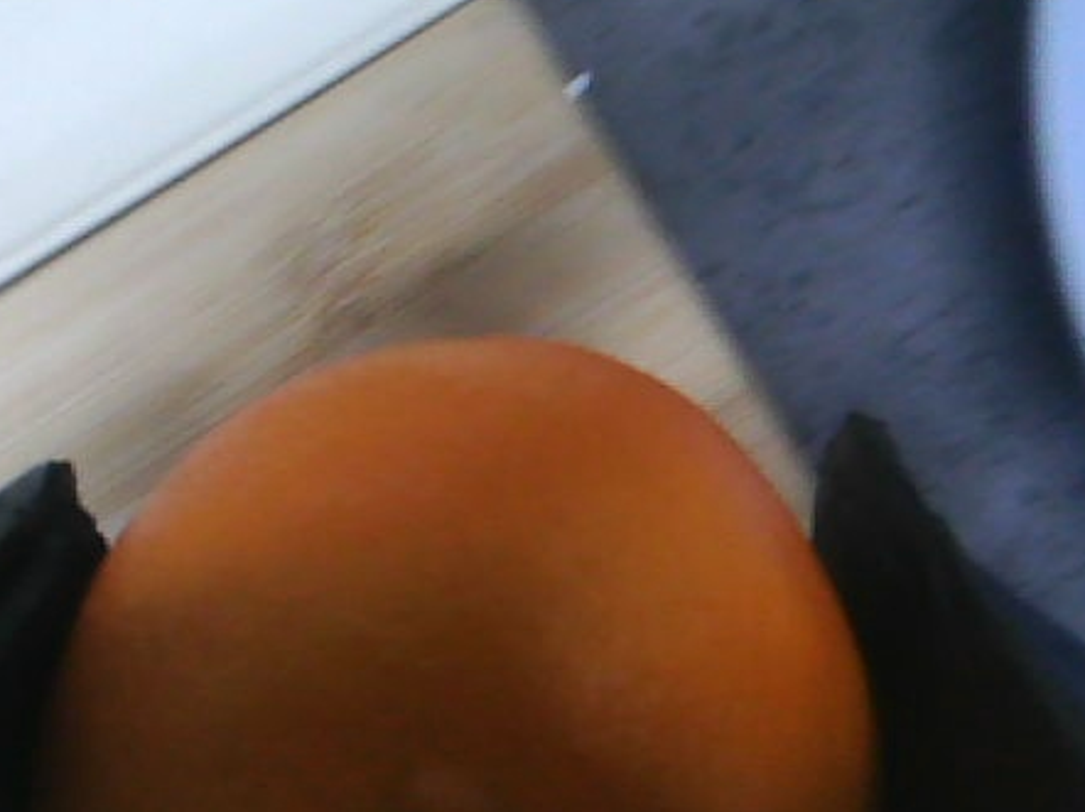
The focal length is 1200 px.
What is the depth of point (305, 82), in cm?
18.4
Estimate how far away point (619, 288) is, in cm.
17.4
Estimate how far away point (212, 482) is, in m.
0.094
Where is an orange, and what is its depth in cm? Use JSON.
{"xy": [470, 589], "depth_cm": 8.2}
